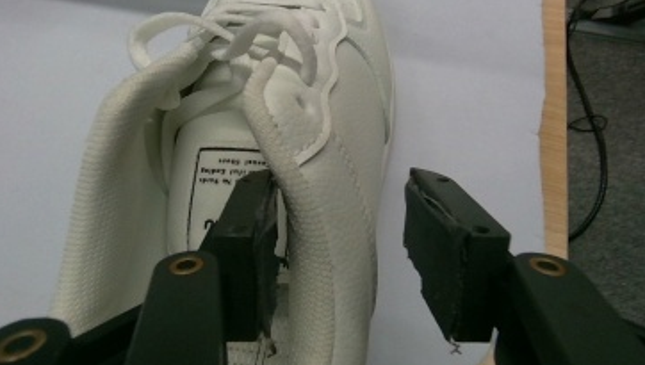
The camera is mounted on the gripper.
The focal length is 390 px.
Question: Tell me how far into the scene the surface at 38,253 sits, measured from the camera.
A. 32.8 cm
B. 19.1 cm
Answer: B

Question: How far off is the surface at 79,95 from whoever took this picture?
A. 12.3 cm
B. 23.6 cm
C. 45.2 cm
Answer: B

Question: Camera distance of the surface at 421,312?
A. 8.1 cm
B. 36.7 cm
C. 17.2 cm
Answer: C

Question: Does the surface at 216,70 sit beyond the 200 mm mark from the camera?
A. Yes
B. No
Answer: B

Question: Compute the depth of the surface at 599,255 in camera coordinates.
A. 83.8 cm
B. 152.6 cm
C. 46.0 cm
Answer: A

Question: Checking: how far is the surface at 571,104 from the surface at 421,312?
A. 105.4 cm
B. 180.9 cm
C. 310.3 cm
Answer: A

